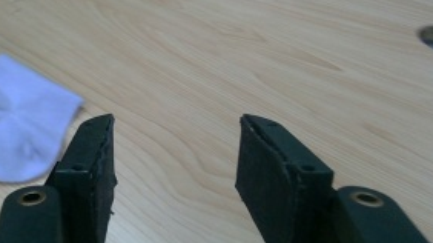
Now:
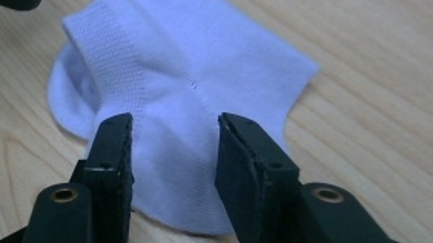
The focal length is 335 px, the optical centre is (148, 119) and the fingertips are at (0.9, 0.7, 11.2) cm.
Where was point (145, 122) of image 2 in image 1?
out of view
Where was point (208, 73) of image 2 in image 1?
[20, 107]
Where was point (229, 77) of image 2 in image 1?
[33, 108]
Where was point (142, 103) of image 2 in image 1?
out of view
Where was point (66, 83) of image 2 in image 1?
out of view
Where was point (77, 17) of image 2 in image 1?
out of view
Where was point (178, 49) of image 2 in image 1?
[6, 97]
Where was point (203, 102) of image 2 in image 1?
[17, 121]
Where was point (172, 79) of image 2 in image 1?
[1, 111]
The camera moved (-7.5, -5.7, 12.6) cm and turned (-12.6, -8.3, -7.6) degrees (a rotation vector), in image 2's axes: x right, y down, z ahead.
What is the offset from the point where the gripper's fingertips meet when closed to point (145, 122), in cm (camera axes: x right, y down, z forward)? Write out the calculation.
Match in image 1: out of view, so can't triangulate
Estimated depth ≈ 12.1 cm
Right of the camera = (x − centre x) × depth ÷ focal length = (145 − 148) × 12.1 ÷ 335 = -0.1 cm
Down from the camera = (y − centre y) × depth ÷ focal length = (122 − 119) × 12.1 ÷ 335 = 0.1 cm
From the fingertips = (right, down, depth) − fingertips = (-0.1, 0.1, 12.1) − (0.9, 0.7, 11.2) = (-1.0, -0.6, 0.9) cm
Between the fingers? maybe
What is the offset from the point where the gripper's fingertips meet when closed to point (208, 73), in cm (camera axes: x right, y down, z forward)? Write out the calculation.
Match in image 1: (20, 107)
Lens distortion: small
Corrected for the turn = (20, 107) rotated by (12.6, 8.3, 7.6) degrees = (77, 20)
Disparity in x = 77 − 208 = -131 px
Pixels from centre = 77 − 148 = -71 px
Depth = (focal length × move right − pixels from centre × move ahead) ÷ disparity = (335 × (-7.5) − (-71) × 12.6) ÷ (-131) = (-2512.5 − (-894.6)) ÷ (-131) = -1617.9 ÷ (-131) = 12.4 cm
Right of the camera = (x − centre x) × depth ÷ focal length = (208 − 148) × 12.4 ÷ 335 = 2.2 cm
Down from the camera = (y − centre y) × depth ÷ focal length = (73 − 119) × 12.4 ÷ 335 = -1.7 cm
From the fingertips = (right, down, depth) − fingertips = (2.2, -1.7, 12.4) − (0.9, 0.7, 11.2) = (1.3, -2.4, 1.2) cm
Between the fingers? no
